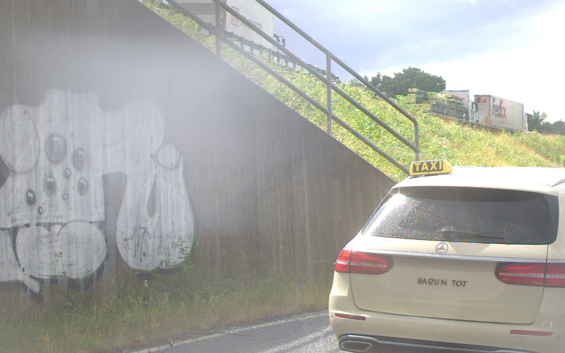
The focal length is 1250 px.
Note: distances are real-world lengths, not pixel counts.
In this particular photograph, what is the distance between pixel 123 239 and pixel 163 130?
4.48ft

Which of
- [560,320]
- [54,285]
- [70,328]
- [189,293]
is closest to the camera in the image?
[560,320]

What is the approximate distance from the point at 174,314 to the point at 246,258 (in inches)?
120

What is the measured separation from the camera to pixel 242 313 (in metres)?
12.1

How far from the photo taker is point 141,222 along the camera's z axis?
1351 centimetres

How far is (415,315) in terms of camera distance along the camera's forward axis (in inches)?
298

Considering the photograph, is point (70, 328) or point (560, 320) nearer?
point (560, 320)

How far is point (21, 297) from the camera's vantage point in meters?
12.0

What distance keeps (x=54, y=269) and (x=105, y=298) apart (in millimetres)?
725

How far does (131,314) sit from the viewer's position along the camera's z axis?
40.3 feet

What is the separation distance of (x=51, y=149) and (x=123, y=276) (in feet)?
5.47

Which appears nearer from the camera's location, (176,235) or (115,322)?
(115,322)

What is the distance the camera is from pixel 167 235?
45.5ft

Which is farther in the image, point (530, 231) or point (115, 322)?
point (115, 322)

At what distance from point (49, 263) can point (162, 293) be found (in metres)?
1.16

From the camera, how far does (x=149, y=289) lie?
1347 centimetres

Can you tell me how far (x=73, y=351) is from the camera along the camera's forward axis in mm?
9616

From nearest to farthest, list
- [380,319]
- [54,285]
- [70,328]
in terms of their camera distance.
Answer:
[380,319], [70,328], [54,285]

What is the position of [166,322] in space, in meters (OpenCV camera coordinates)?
(-1.06, 1.32, 11.42)

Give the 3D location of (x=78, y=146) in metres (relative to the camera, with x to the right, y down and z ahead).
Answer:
(-2.08, -0.31, 12.76)

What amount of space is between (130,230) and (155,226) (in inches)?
16.8

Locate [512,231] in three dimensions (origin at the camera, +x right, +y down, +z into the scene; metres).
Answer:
(1.38, 0.33, 7.51)

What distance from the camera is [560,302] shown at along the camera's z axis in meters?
7.19
